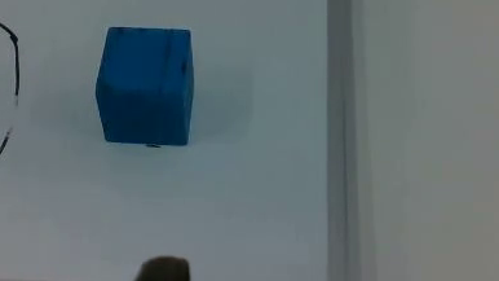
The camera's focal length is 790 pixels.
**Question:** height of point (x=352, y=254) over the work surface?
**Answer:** Its height is 0 mm.

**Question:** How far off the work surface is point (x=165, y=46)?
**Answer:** It's 59 mm up.

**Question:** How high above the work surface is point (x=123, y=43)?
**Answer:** It's 60 mm up.

